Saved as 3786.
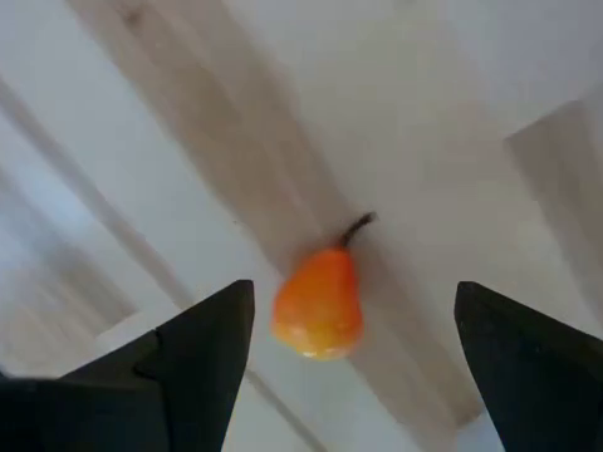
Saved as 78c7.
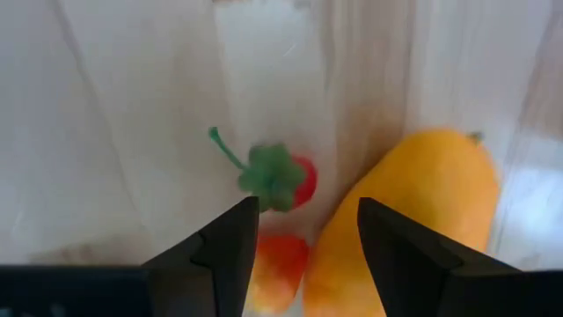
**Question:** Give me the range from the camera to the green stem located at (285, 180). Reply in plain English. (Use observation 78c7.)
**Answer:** Measured from the camera, the green stem located at (285, 180) is 11.4 centimetres away.

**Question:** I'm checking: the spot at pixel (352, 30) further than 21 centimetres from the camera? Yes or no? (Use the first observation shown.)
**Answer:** no

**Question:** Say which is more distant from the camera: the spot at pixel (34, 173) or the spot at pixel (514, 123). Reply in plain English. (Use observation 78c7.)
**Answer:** Measured from the camera, the farther of the spot at pixel (34, 173) and the spot at pixel (514, 123) is the spot at pixel (514, 123).

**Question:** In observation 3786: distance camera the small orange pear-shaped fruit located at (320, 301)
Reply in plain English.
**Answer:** From where the picture was taken, the small orange pear-shaped fruit located at (320, 301) is about 12.7 centimetres away.

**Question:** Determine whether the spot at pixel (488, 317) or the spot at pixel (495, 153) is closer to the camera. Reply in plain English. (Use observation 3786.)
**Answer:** The nearer to the camera, of the spot at pixel (488, 317) and the spot at pixel (495, 153), is the spot at pixel (488, 317).

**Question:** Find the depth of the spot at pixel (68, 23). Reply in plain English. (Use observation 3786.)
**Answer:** The distance from the camera to the spot at pixel (68, 23) is 12.4 centimetres.

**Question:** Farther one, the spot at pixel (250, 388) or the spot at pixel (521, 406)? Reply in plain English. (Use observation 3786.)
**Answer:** Ranking the spot at pixel (250, 388) and the spot at pixel (521, 406) by depth, the farther comes out as the spot at pixel (250, 388).

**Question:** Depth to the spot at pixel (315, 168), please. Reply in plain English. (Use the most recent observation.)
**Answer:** The distance from the camera to the spot at pixel (315, 168) is 12.6 centimetres.

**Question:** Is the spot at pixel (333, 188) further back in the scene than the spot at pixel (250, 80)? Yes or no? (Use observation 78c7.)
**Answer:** yes

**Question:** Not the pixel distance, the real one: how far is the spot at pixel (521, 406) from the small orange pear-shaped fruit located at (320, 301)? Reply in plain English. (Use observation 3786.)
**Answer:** A straight line from the spot at pixel (521, 406) to the small orange pear-shaped fruit located at (320, 301) would be 6.4 centimetres long.

